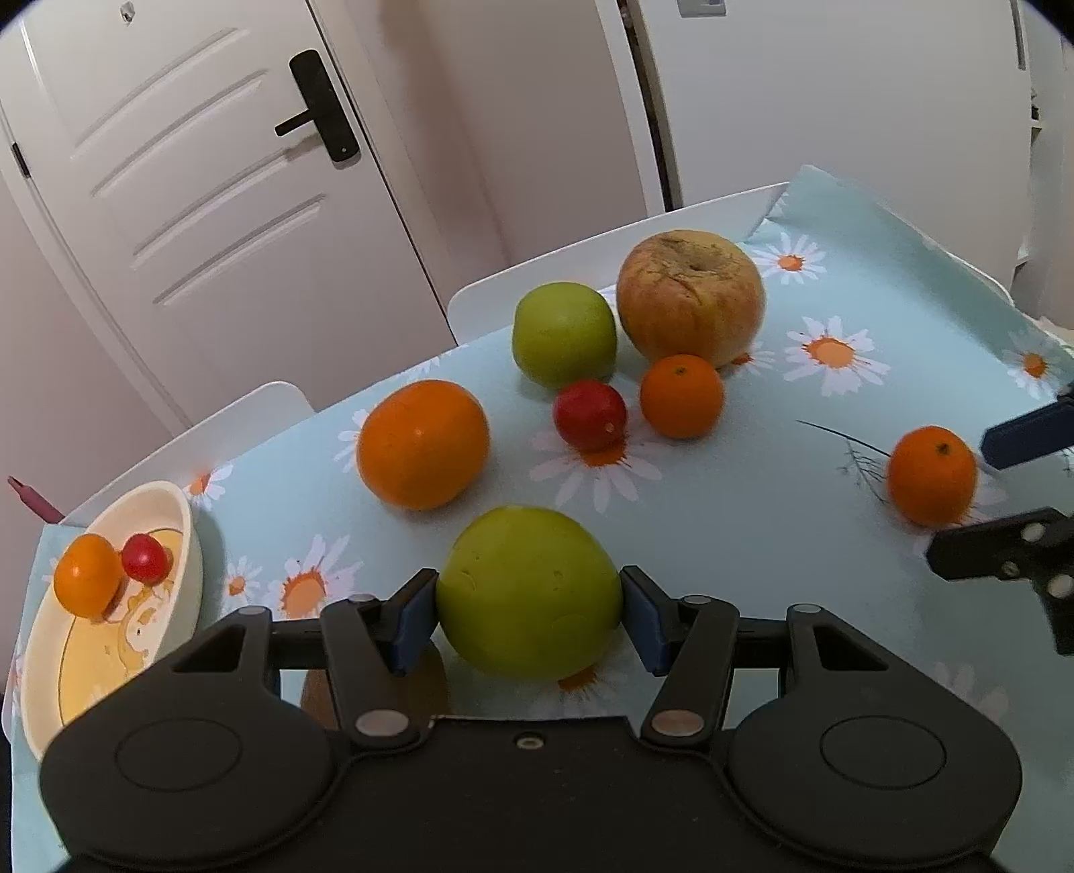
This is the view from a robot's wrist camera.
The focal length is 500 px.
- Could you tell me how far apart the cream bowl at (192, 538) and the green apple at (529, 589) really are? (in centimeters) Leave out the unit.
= 19.6
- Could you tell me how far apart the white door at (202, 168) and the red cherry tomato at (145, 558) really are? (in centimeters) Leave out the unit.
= 100.0
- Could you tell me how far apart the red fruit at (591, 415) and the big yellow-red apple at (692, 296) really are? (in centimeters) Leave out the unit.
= 6.7
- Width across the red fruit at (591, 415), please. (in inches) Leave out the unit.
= 1.2
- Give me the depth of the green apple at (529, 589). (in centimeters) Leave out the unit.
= 12.3
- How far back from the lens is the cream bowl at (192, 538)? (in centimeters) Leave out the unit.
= 21.3
